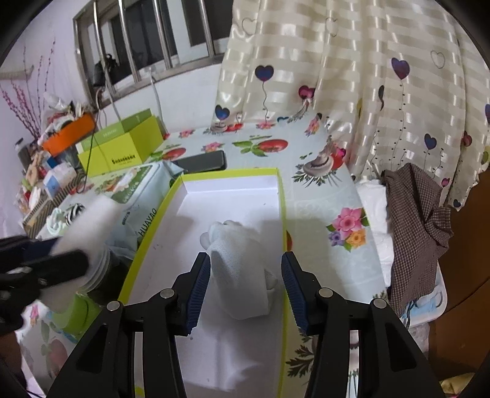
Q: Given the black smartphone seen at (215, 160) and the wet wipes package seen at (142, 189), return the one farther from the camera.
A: Between the black smartphone seen at (215, 160) and the wet wipes package seen at (142, 189), the object deeper in the scene is the black smartphone.
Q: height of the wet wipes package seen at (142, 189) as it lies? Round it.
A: In this pose, the height of the wet wipes package seen at (142, 189) is 8 cm.
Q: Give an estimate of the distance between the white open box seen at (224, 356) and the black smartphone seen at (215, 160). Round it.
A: Measured point to point, the white open box seen at (224, 356) and the black smartphone seen at (215, 160) are 32 cm apart.
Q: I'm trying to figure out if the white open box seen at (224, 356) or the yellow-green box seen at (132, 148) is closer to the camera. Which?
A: Of the white open box seen at (224, 356) and the yellow-green box seen at (132, 148), the shallower in depth is the white open box.
